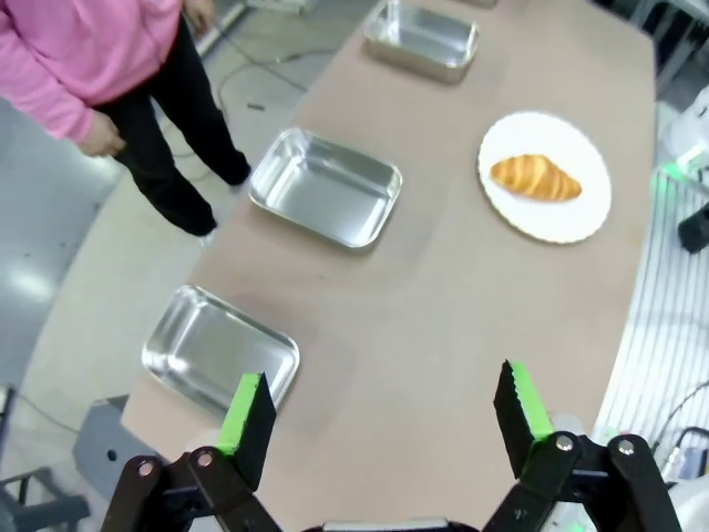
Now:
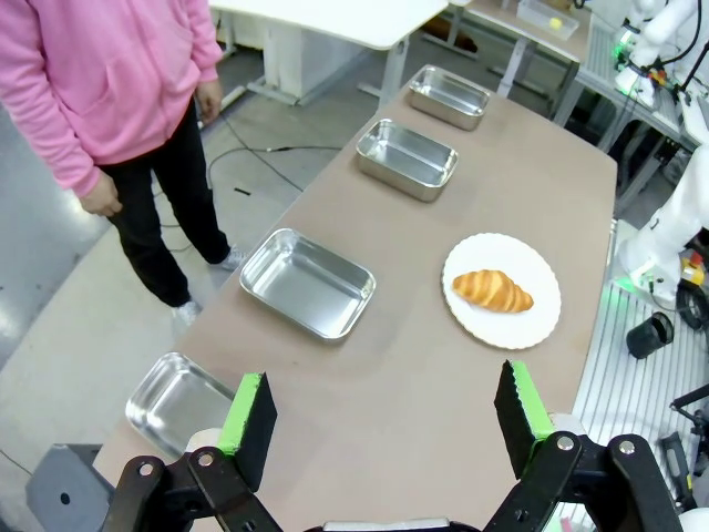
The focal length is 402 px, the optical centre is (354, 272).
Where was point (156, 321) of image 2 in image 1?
[184, 254]
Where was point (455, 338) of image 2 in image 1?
[499, 233]
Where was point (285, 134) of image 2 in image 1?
[293, 42]
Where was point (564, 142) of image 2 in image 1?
[593, 17]
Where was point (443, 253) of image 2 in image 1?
[477, 137]
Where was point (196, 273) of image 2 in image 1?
[220, 198]
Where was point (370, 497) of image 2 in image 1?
[418, 421]
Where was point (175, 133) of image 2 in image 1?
[169, 56]
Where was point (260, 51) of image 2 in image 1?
out of view
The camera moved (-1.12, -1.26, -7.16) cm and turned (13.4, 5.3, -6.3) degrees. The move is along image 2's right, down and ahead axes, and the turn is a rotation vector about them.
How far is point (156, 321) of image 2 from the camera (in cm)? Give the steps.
In image 1: (184, 254)
Lens distortion: too large to triangulate
Depth ≈ 151.2 cm
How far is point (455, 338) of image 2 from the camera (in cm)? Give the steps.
In image 1: (499, 233)
Lens distortion: small
With the camera's turn undone = (499, 233) rotated by (-13.4, -5.3, 6.3) degrees = (457, 341)
Disparity in y = 341 − 338 = 3 px, too small to triangulate
Depth ≈ 62.0 cm
